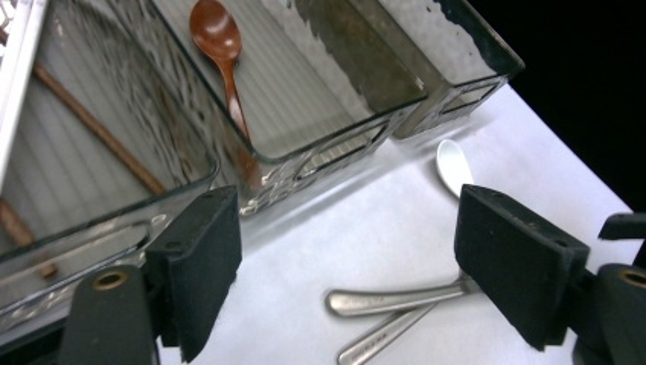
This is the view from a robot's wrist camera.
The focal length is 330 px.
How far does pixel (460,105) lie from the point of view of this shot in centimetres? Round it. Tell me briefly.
Approximately 34 centimetres.
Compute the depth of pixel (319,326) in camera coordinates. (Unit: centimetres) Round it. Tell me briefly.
The depth is 21 centimetres.
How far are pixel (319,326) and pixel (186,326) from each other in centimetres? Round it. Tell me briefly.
Just about 16 centimetres.
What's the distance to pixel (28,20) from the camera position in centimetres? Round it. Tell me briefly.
Its depth is about 22 centimetres.
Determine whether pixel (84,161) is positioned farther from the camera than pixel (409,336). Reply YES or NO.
NO.
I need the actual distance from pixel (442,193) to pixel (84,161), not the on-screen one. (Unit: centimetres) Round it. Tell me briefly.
Best guess: 28 centimetres.
